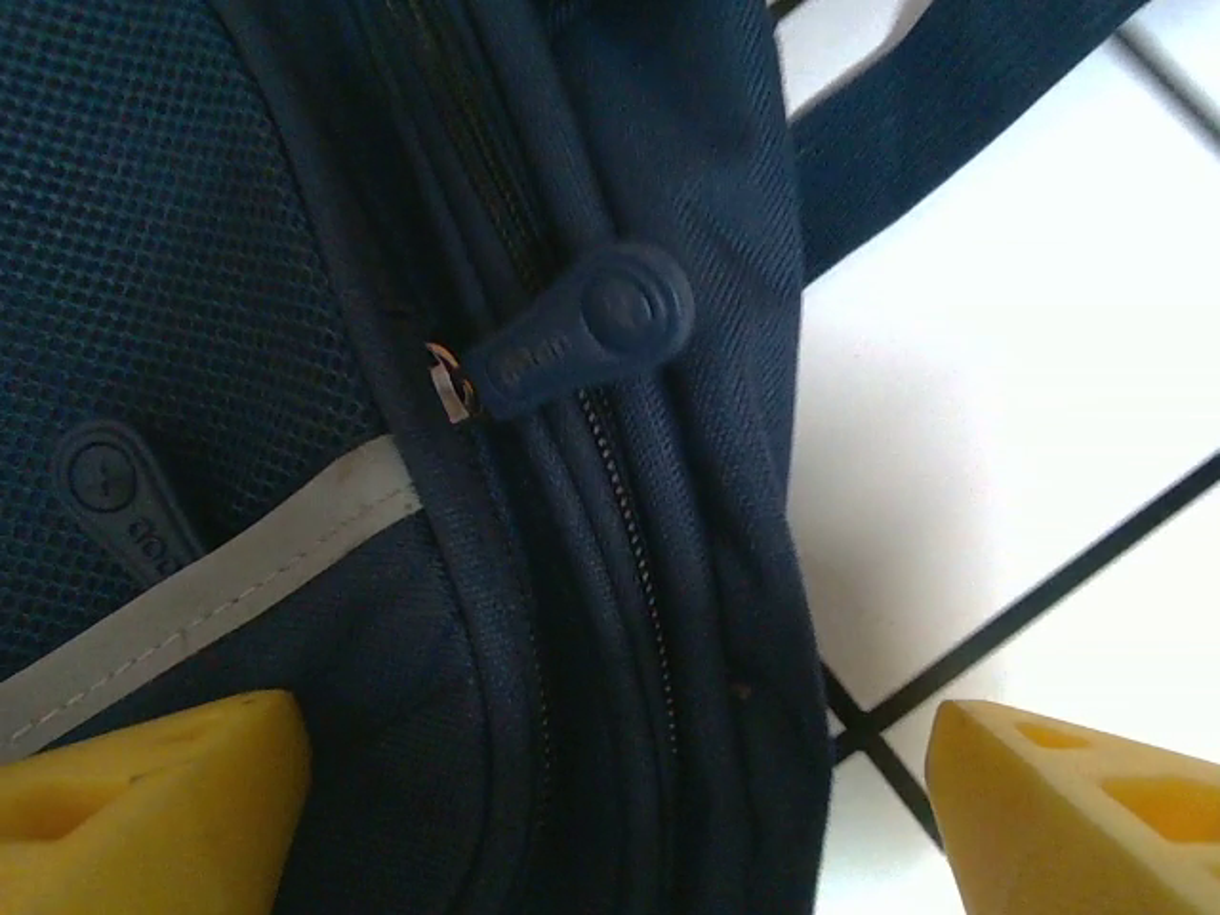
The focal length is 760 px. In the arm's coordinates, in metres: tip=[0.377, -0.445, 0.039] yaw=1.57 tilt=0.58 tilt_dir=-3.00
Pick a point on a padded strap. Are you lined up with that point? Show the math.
Padded strap: pixel (976, 61)
Where the gripper would land: (617, 736)
Gap right in the picture ≈ 0.055 m
Gap up in the picture ≈ 0.098 m
Picture right, in the arm's axes = (cos(yaw), sin(yaw)) = (cos(1.57), sin(1.57)) = (0.001, 1.000)
Picture up, in the arm's axes = (-sin(yaw), cos(yaw)) = (-1.000, 0.001)
Move = gap right · picture right + gap up · picture up = 0.055 · (0.001, 1.000) + 0.098 · (-1.000, 0.001) = (-0.098, 0.055) m
Target = tip + move = (0.377, -0.445) + (-0.098, 0.055) = (0.279, -0.390) m
Distance to move = √((-0.098)² + 0.055²) = 0.112 m
Lined up (within 0.02 m)? 0.112 ≥ 0.02, so no
